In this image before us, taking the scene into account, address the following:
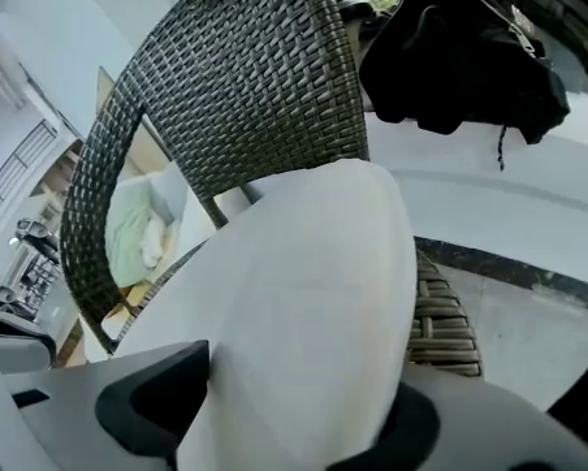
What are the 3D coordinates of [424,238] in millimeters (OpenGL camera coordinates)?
(318, -5, -445)

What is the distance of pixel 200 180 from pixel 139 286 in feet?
1.758

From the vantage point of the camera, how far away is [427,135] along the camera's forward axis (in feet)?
0.902

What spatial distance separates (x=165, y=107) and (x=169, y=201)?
587mm

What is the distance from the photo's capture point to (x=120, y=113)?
7.84 inches

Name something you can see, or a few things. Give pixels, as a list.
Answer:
- black garment [458,38]
- cushion [312,299]

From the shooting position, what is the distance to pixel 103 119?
7.60 inches

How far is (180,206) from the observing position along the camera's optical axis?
668 millimetres

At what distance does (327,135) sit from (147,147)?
106.1 centimetres

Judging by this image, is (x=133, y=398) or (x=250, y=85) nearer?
(x=133, y=398)

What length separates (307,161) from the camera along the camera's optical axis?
0.206m

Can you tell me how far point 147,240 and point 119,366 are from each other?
0.624 m

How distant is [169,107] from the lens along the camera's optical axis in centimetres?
20.7

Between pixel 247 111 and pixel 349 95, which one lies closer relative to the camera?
pixel 349 95

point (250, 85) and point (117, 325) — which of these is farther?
point (117, 325)

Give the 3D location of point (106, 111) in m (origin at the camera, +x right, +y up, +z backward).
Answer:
(-0.276, 0.198, -0.191)

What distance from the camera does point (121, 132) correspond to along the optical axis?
21.0 centimetres

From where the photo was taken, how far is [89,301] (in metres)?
0.193
